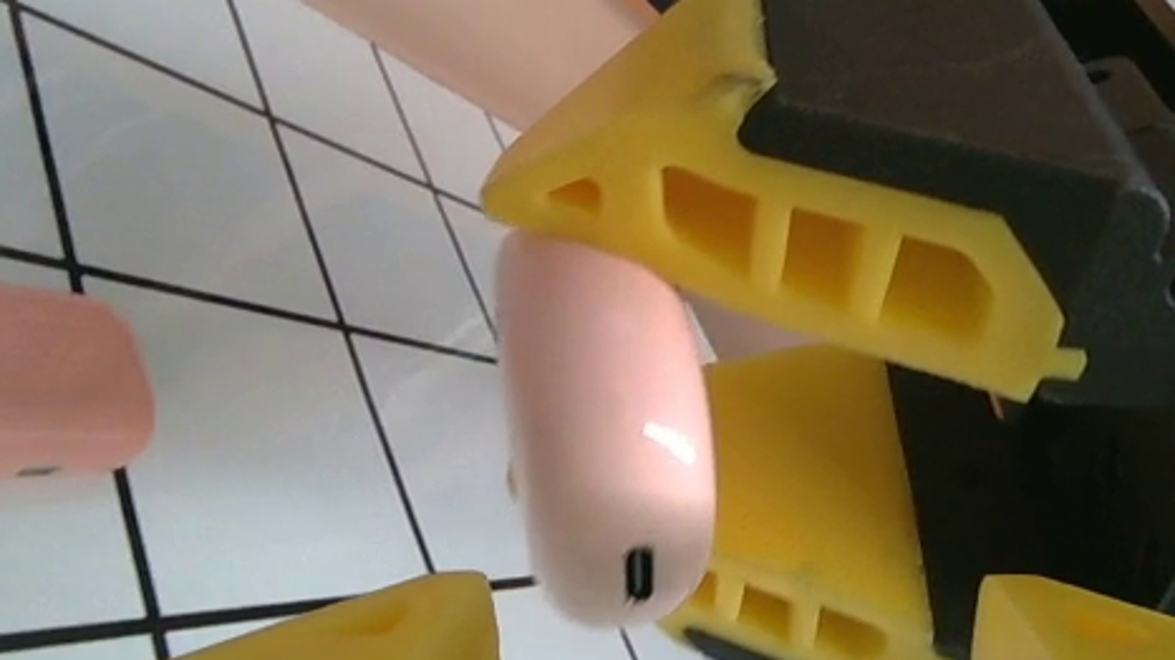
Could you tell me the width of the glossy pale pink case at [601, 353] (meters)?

0.020m

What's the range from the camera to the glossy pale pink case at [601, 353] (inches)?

3.9in

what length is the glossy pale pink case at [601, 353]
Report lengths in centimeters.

3.9cm

